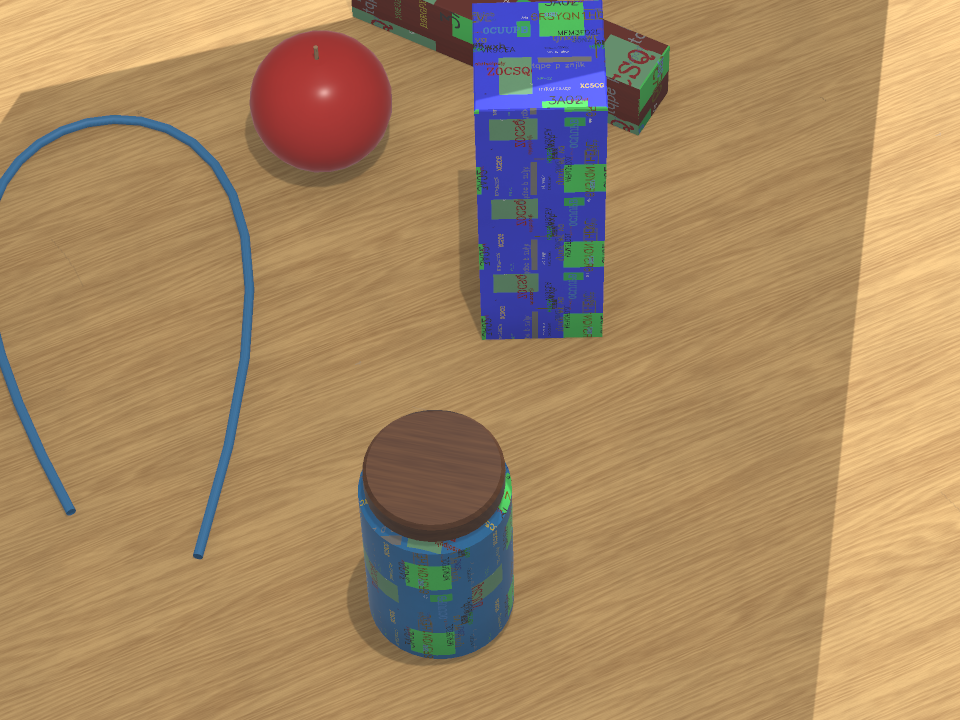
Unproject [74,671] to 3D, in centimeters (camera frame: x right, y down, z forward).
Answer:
(-21.7, 16.6, 158.4)

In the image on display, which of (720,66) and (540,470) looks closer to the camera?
(540,470)

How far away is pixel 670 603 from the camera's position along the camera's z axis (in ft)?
5.251

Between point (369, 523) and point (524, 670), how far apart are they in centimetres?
14.0

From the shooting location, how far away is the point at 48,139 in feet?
5.863

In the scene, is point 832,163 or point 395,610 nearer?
point 395,610

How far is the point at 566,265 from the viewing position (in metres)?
1.644

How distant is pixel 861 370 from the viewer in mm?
1685

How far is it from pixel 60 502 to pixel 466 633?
0.815 ft

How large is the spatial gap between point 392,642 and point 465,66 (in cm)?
40.9

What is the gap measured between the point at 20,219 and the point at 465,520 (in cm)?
42.0

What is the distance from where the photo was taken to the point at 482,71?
5.077 feet

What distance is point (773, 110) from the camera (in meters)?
1.795

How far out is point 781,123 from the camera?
5.869 ft

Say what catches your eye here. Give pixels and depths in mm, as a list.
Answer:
- box [540,167]: 1572 mm

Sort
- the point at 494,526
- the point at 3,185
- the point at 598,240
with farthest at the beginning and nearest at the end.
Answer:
the point at 3,185 → the point at 598,240 → the point at 494,526

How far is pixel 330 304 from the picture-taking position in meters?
1.719

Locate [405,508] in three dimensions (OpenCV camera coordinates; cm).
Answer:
(-3.7, 7.4, 148.1)
